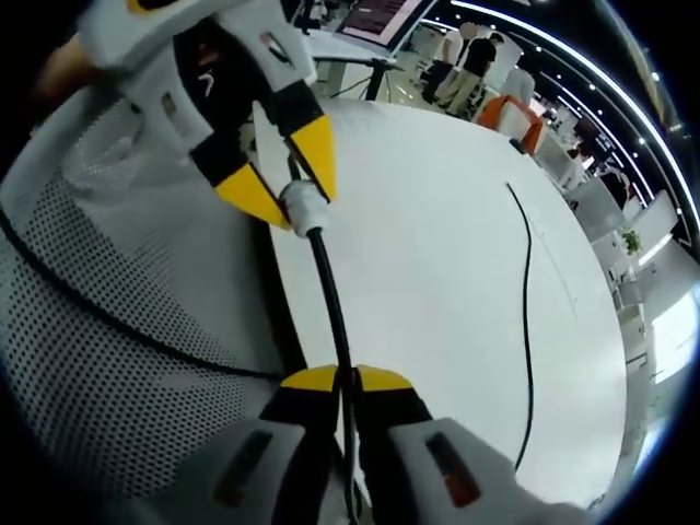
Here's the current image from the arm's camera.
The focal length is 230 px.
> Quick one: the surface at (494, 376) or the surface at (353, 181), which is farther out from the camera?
The surface at (353, 181)
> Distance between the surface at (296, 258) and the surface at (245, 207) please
14.8 cm
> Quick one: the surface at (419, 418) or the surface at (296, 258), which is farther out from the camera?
The surface at (296, 258)
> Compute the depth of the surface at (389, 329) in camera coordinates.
23.5 cm
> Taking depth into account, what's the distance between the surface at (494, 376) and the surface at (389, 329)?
16.6 cm
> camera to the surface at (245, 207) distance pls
10.3 cm
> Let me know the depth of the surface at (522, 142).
161.5 cm
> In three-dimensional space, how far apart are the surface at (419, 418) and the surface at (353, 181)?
32.3 cm
